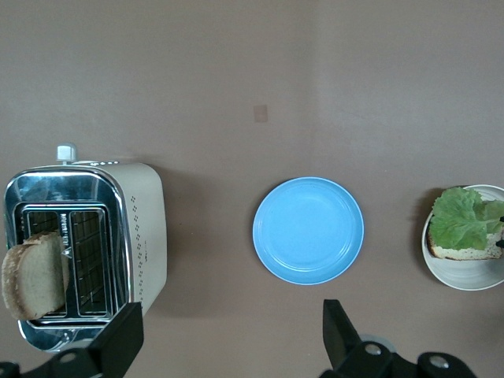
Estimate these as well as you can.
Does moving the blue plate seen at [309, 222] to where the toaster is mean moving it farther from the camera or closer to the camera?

closer

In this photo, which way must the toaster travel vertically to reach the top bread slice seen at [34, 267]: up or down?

down

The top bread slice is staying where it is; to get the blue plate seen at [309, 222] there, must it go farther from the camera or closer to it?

closer

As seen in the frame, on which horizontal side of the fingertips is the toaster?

left

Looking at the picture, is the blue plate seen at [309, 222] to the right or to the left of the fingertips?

right

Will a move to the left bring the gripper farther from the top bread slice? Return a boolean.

false

